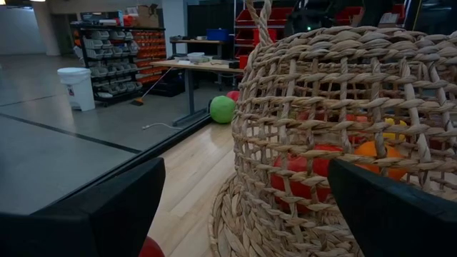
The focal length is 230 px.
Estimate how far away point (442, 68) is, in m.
0.14
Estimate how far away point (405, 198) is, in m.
0.07
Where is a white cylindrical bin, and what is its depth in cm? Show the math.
Position in the image: (75, 76)
Opposite edges: (73, 68), (78, 108)
Apparent size = sqrt((78 - 73)^2 + (108 - 68)^2) = 40 px
Actual size ≈ 51.3 cm
Distance from the camera = focal length * actual size / apparent size = 230 * 51.3 / 40 = 295.0 cm
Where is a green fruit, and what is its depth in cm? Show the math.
Position in the image: (223, 103)
Opposite edges: (217, 122), (226, 96)
Apparent size = sqrt((226 - 217)^2 + (122 - 96)^2) = 28 px
Actual size ≈ 7.3 cm
Distance from the camera = focal length * actual size / apparent size = 230 * 7.3 / 28 = 60.0 cm
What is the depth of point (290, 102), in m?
0.17
